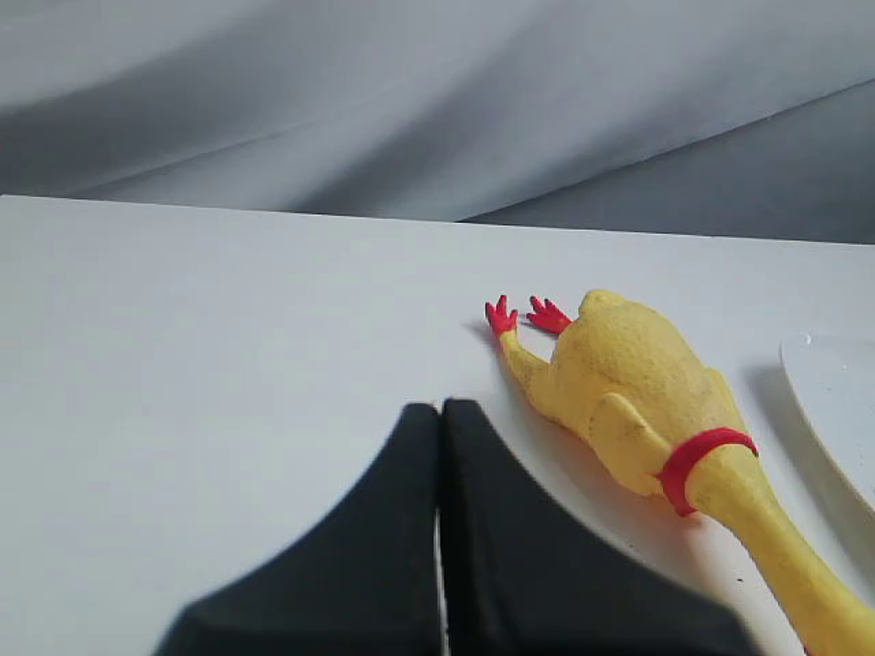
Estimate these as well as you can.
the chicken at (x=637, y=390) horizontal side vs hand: right
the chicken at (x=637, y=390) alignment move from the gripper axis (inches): 3.9 right; 3.5 down
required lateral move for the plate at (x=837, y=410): right
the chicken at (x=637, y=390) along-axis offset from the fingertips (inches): 7.8
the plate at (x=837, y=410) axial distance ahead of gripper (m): 0.262
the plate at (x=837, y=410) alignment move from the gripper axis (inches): 9.5 right; 5.4 down
